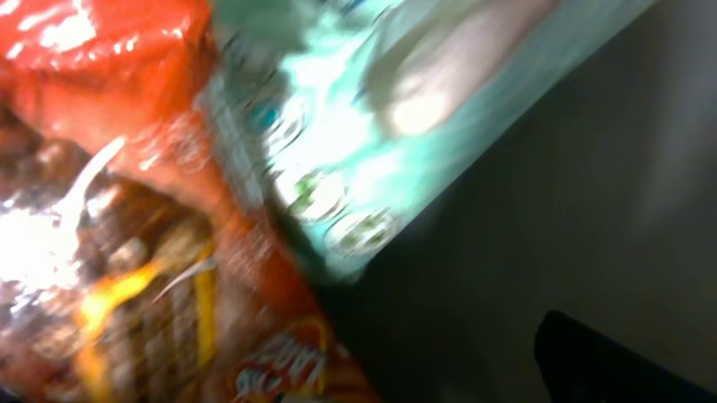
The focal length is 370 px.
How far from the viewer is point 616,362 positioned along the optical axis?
2.69 inches

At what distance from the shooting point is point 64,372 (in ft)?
0.202

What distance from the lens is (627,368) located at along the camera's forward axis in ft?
0.215

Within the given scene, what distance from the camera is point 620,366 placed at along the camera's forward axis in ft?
0.220

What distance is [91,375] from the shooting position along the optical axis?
0.209 ft
